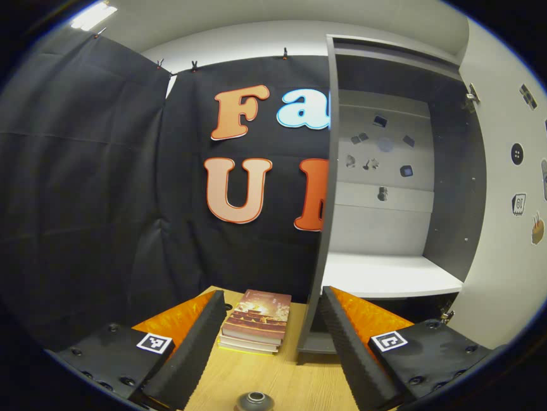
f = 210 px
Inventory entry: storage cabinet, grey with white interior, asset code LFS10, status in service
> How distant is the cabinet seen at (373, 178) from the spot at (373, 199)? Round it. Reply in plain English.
The distance from the spot at (373, 199) to the cabinet seen at (373, 178) is 3 inches.
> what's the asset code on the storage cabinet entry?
The asset code is LFS10.
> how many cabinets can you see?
There is one cabinet.
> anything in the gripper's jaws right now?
No, the jaws are open and empty.
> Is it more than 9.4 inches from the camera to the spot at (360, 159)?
yes
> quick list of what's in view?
Open cabinet, stacked books, wooden table, black curtain, cutout letters, stickers, gripper fingers
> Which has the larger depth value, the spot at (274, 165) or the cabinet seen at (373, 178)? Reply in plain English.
Checking the spot at (274, 165) against the cabinet seen at (373, 178), the farther from the camera turns out to be the spot at (274, 165).
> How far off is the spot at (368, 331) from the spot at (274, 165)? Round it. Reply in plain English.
A string stretched from the spot at (274, 165) to the spot at (368, 331) would measure 29 inches.
